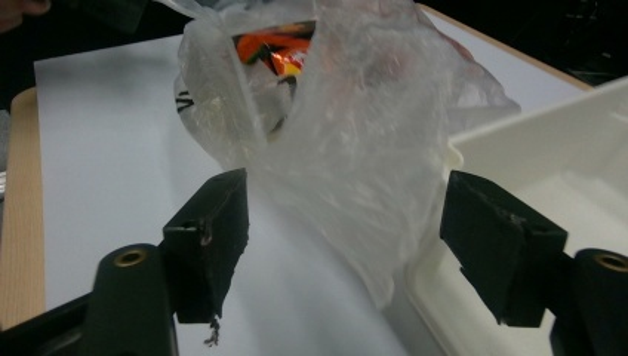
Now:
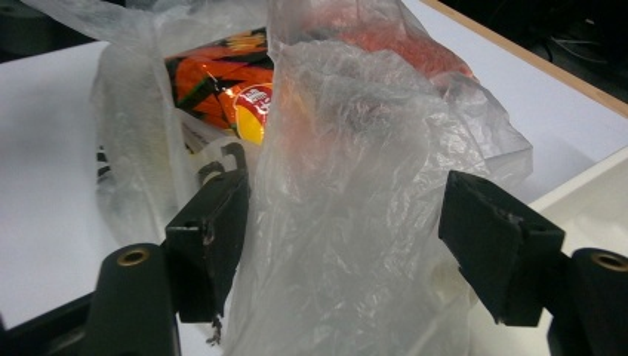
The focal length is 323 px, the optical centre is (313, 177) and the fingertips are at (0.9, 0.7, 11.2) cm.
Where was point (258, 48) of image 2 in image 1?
[301, 29]
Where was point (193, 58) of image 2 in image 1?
[252, 34]
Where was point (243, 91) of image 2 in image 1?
[290, 53]
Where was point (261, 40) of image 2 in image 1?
[303, 25]
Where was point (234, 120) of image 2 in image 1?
[283, 72]
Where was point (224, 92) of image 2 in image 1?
[274, 56]
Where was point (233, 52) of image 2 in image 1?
[282, 31]
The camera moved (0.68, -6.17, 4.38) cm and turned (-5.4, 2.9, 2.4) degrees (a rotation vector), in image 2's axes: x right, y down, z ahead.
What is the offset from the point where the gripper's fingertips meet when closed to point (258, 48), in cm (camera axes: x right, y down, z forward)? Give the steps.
Match in image 1: (301, 29)
Lens distortion: small
Corrected for the turn = (301, 29) rotated by (5.4, -2.9, -2.4) degrees = (276, -9)
Parallax in y = -9 - 48 = -57 px
Pixels from centre = -9 - 177 = -186 px
Depth = (focal length · move down - pixels from centre · move ahead) / parallax = (323 · (-6.17) - (-186) · 4.38) / (-57) = (-1992.91 - (-814.68)) / (-57) = -1178.23 / (-57) = 20.7 cm
Right of the camera = (x - centre x) · depth / focal length = (258 - 313) · 20.7 / 323 = -3.5 cm
Down from the camera = (y - centre y) · depth / focal length = (48 - 177) · 20.7 / 323 = -8.3 cm
From the fingertips = (right, down, depth) - fingertips = (-3.5, -8.3, 20.7) - (0.9, 0.7, 11.2) = (-4.4, -9.0, 9.5) cm
Would closing now pinch that exact spot? no
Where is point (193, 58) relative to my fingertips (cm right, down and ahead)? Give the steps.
Match in image 1: (252, 34)
Lens distortion: small
Corrected for the turn = (252, 34) rotated by (5.4, -2.9, -2.4) degrees = (225, -3)
Parallax in y = -3 - 58 = -61 px
Pixels from centre = -3 - 177 = -180 px
Depth = (focal length · move down - pixels from centre · move ahead) / parallax = (323 · (-6.17) - (-180) · 4.38) / (-61) = (-1992.91 - (-788.4)) / (-61) = -1204.51 / (-61) = 19.7 cm
Right of the camera = (x - centre x) · depth / focal length = (193 - 313) · 19.7 / 323 = -7.3 cm
Down from the camera = (y - centre y) · depth / focal length = (58 - 177) · 19.7 / 323 = -7.3 cm
From the fingertips = (right, down, depth) - fingertips = (-7.3, -7.3, 19.7) - (0.9, 0.7, 11.2) = (-8.2, -8.0, 8.5) cm
Would closing now pinch that exact spot? no
